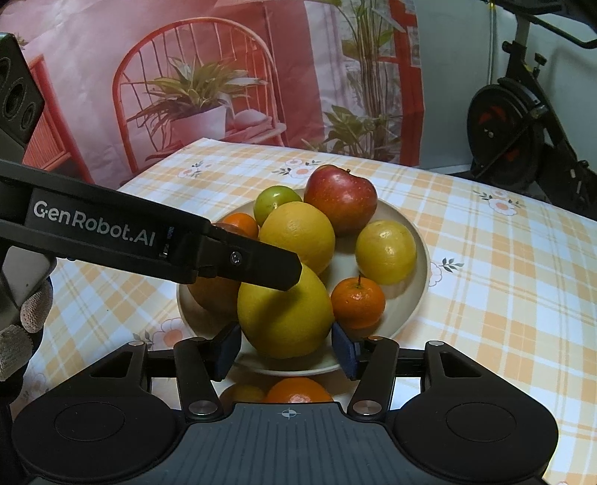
Camera distance of the orange located at (299, 390)?
Answer: 131 mm
How much distance separates the camera from the printed backdrop located at (224, 82)?
Answer: 562 mm
Tell me how far into the scene point (161, 271) sits, measured from the camera.
Answer: 69 mm
From where this photo was taken, how far away is point (374, 230)?
Answer: 187 mm
Which is closer to the camera if you compare point (332, 231) and point (420, 91)?
Answer: point (332, 231)
Now determine: point (290, 285) or point (441, 61), which is farther from the camera?
Answer: point (441, 61)
How far away from the viewer does point (407, 102) sit?
Answer: 730 mm
need distance the printed backdrop located at (224, 82) to point (420, 91)
Answer: 624 mm
